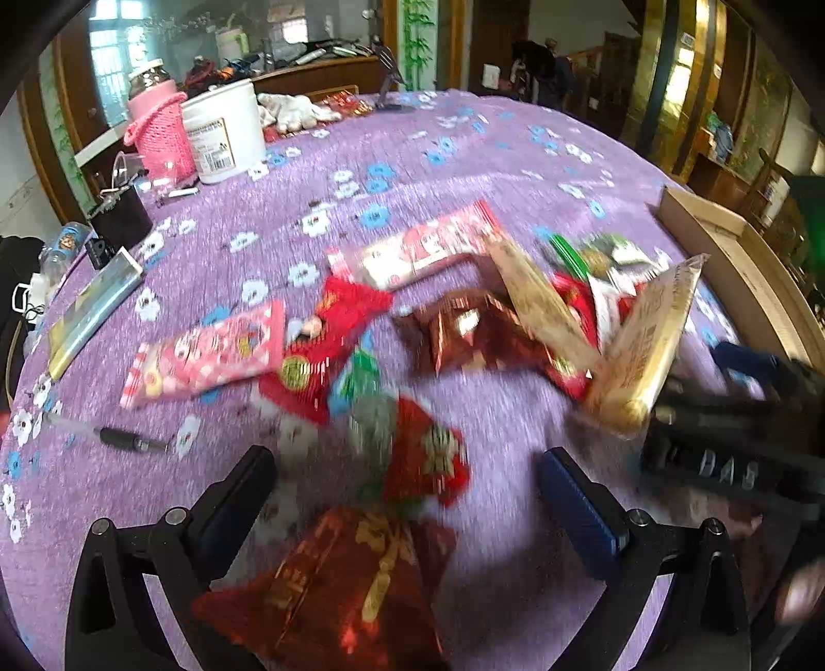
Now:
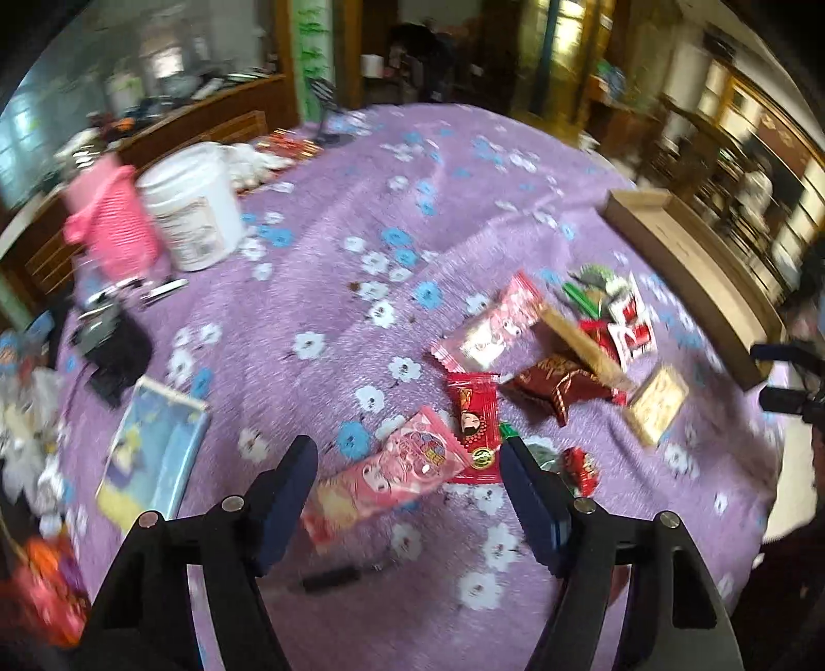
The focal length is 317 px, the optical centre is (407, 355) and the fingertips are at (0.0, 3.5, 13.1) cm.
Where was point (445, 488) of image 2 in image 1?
[252, 399]
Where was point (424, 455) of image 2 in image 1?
[237, 342]
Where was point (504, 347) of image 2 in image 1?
[413, 266]
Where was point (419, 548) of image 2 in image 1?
[188, 449]
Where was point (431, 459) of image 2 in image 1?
[240, 347]
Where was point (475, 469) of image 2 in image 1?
[283, 386]
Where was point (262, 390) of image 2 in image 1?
[181, 265]
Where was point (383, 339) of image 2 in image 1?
[302, 245]
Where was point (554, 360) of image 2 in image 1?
[474, 294]
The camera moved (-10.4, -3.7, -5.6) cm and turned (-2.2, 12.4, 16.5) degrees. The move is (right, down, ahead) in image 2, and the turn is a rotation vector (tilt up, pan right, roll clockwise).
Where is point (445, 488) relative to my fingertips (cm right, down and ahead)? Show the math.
Same point in image 1: (252, 399)
Lens distortion: small
Without the rotation = (252, 399) rotated by (2.2, -12.4, -16.5) degrees = (179, 450)
Disparity in x = 179 − 445 = -266 px
Pixels from centre = 179 − 407 = -228 px
Depth = (focal length × move right − pixels from centre × move ahead) ÷ disparity = (317 × (-10.4) − (-228) × (-5.6)) ÷ (-266) = (-3296.8 − 1276.8) ÷ (-266) = -4573.6 ÷ (-266) = 17.2 cm
Right of the camera ≈ 2.2 cm
Down from the camera ≈ 7.7 cm
From the fingertips = (right, down, depth) − fingertips = (2.2, 7.7, 17.2) − (0.0, 3.5, 13.1) = (2.2, 4.2, 4.1) cm
Is that point where the fingertips would close? no
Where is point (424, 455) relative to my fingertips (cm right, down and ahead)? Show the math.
Same point in image 1: (237, 342)
Lens distortion: large, but it mostly cancels out here
Without the rotation = (237, 342) rotated by (2.2, -12.4, -16.5) degrees = (139, 394)
Disparity in x = 139 − 424 = -285 px
Pixels from centre = 139 − 407 = -268 px
Depth = (focal length × move right − pixels from centre × move ahead) ÷ disparity = (317 × (-10.4) − (-268) × (-5.6)) ÷ (-285) = (-3296.8 − 1500.8) ÷ (-285) = -4797.6 ÷ (-285) = 16.8 cm
Right of the camera ≈ 0.9 cm
Down from the camera ≈ 5.5 cm
From the fingertips = (right, down, depth) − fingertips = (0.9, 5.5, 16.8) − (0.0, 3.5, 13.1) = (0.9, 2.0, 3.7) cm
Is that point where the fingertips would close? no
